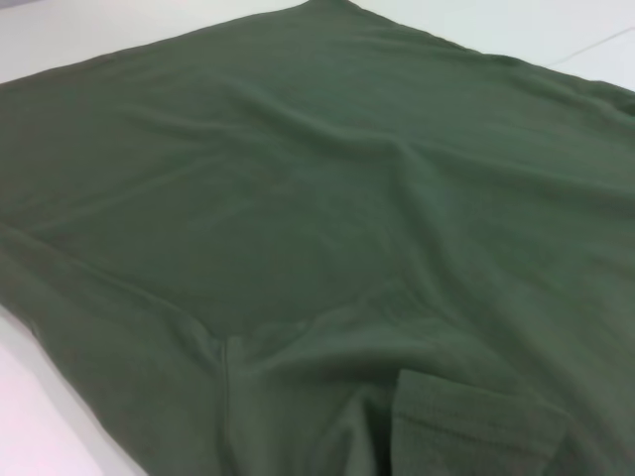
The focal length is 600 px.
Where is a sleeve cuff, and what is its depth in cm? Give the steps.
Location: (466, 425)
Opposite edges: (391, 422), (567, 422)
Apparent span = 567 - 391 = 176 px
Actual span ≈ 7.1 cm
Depth = focal length * actual span / apparent span = 600 * 7.1 / 176 = 24.2 cm
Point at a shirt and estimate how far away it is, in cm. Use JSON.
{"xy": [299, 198], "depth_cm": 39.5}
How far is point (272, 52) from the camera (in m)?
0.60
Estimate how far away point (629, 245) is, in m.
0.34
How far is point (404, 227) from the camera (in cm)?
36.2
